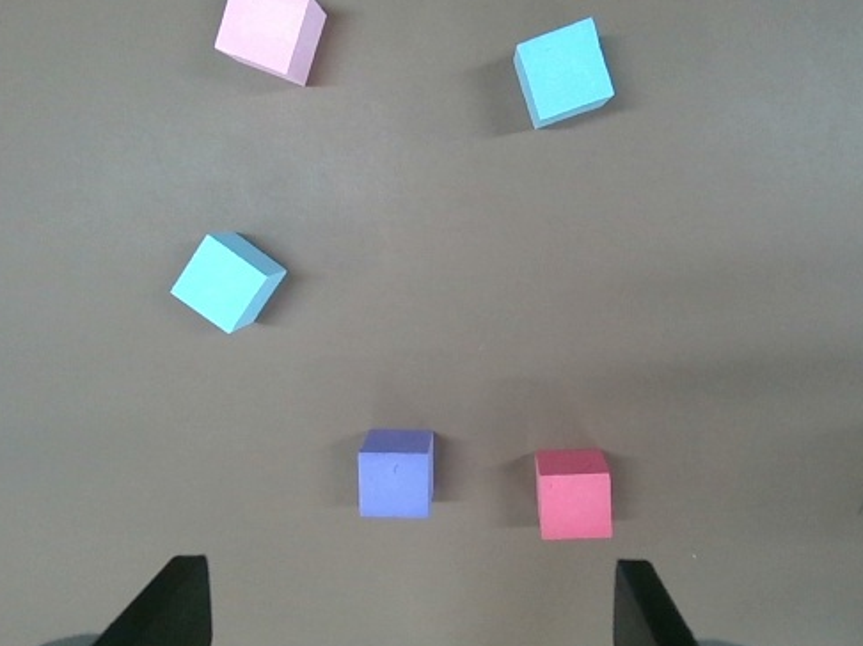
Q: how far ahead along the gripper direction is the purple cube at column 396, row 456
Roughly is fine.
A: About 42 centimeters, forward only.
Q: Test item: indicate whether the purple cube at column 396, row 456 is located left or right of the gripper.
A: Left, I think.
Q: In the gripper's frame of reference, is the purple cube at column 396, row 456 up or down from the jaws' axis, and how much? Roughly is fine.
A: Move the gripper 8 centimeters down.
